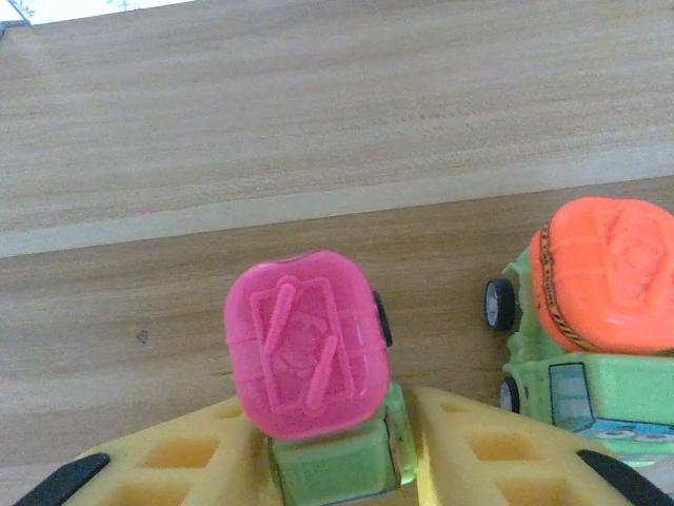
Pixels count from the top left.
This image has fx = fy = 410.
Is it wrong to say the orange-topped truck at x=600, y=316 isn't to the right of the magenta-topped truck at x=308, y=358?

Yes.

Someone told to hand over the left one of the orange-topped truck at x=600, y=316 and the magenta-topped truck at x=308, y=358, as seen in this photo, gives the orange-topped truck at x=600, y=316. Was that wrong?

Yes.

